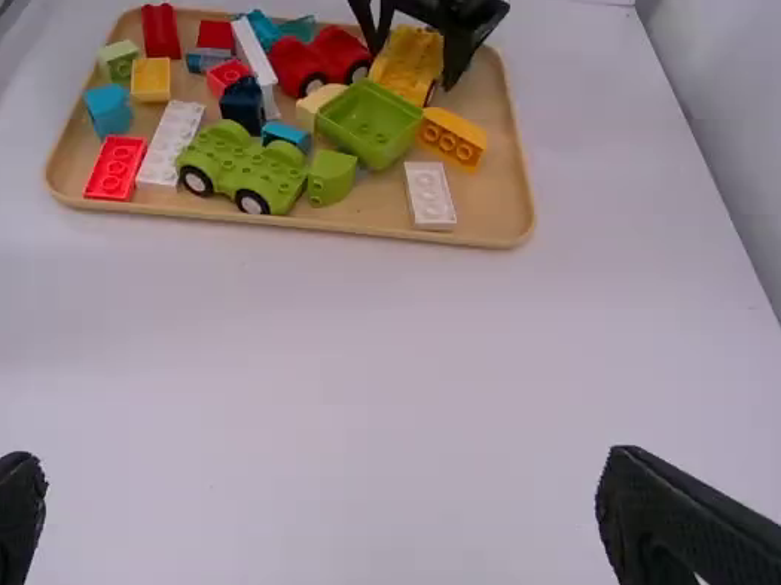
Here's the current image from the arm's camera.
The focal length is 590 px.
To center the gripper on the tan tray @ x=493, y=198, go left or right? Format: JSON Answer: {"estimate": "right"}
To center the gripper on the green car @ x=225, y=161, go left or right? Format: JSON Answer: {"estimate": "left"}
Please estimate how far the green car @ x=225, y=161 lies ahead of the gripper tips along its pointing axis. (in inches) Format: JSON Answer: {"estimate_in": 14.2}
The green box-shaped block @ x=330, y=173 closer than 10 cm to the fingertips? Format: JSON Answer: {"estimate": false}
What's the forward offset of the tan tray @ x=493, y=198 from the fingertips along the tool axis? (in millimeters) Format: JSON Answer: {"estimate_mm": 380}
